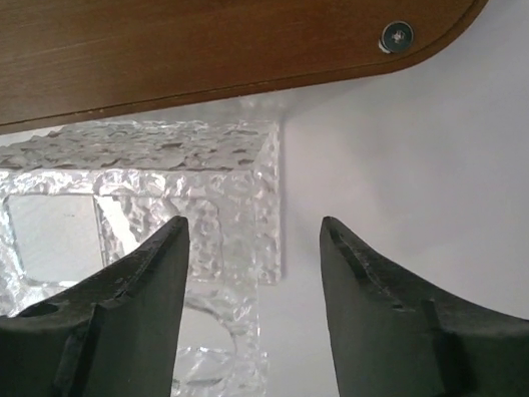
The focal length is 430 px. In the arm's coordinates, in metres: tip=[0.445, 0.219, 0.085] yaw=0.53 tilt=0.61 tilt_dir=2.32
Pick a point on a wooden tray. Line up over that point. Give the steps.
Wooden tray: pixel (18, 32)
Spot straight below the gripper: (255, 224)
Offset right in the picture ~ -0.113 m
Offset up in the picture ~ 0.064 m
Picture right, in the arm's axes = (cos(yaw), sin(yaw)) = (cos(0.53), sin(0.53)) = (0.863, 0.506)
Picture up, in the arm's axes = (-sin(yaw), cos(yaw)) = (-0.506, 0.863)
Move = offset right * picture right + offset up * picture up = -0.113 * (0.863, 0.506) + 0.064 * (-0.506, 0.863) = (-0.130, -0.002) m
Goal = tip + move = (0.445, 0.219) + (-0.130, -0.002) = (0.315, 0.217) m
Distance to move = sqrt((-0.130)**2 + (-0.002)**2) = 0.130 m
Lined up to begin with (within 0.02 m)? 0.130 >= 0.02, so no
